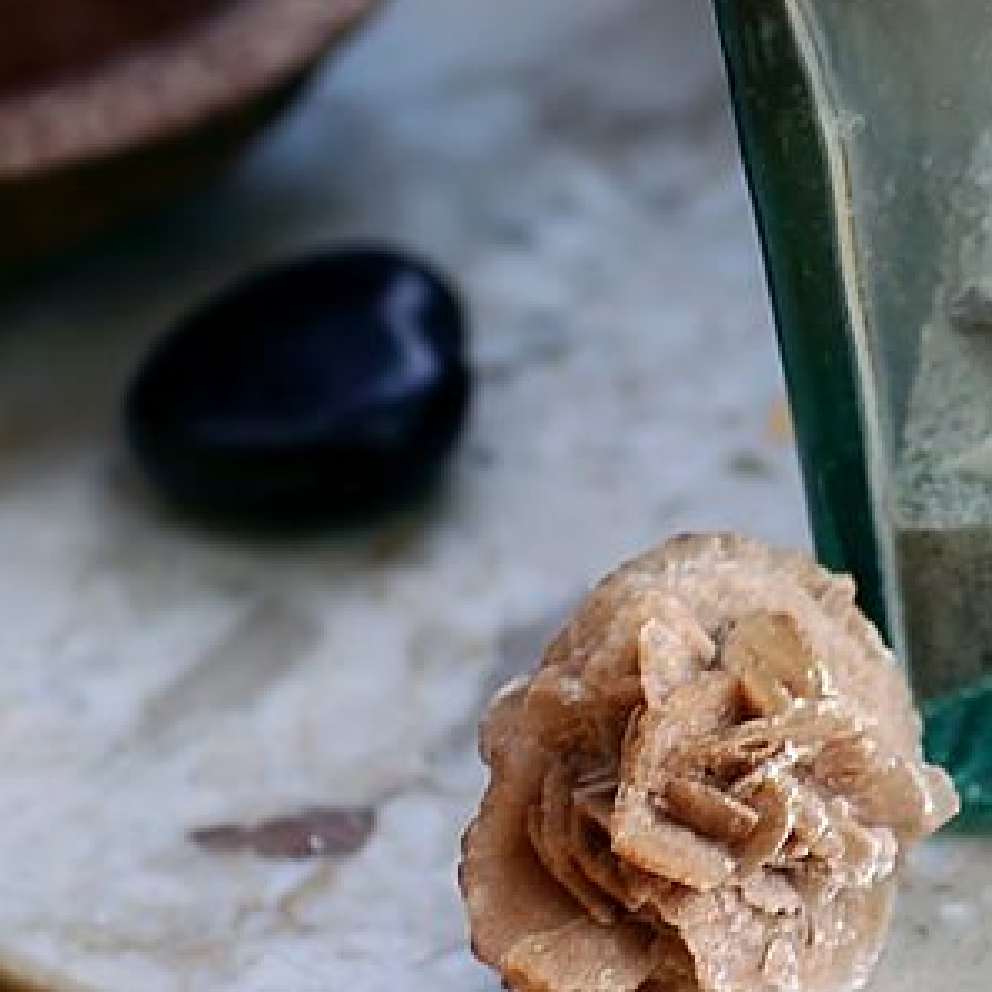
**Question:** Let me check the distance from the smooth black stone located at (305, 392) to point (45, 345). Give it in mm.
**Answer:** 41 mm

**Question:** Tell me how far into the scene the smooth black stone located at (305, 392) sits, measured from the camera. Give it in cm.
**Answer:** 50 cm

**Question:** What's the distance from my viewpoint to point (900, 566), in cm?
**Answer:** 46 cm

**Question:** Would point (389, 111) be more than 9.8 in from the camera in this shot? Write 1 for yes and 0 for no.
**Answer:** 1

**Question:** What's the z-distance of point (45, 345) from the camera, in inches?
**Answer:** 21 in

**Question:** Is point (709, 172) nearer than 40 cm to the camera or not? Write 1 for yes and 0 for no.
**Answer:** 0

